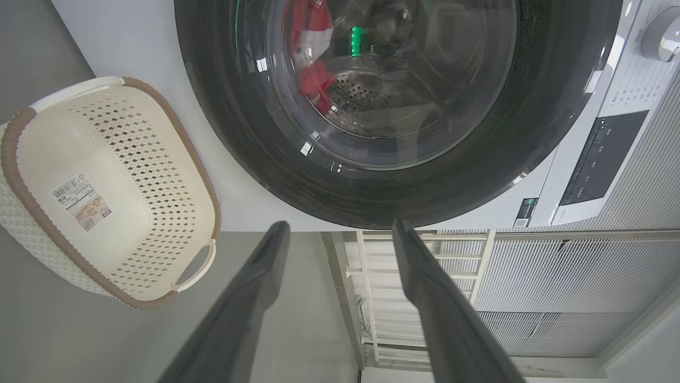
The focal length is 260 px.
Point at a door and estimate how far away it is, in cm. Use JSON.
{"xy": [255, 133], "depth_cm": 37.5}
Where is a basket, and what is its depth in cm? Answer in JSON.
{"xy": [159, 175], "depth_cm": 48.0}
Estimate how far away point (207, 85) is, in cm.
33.9
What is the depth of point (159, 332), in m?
0.534
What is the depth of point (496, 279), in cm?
193.8
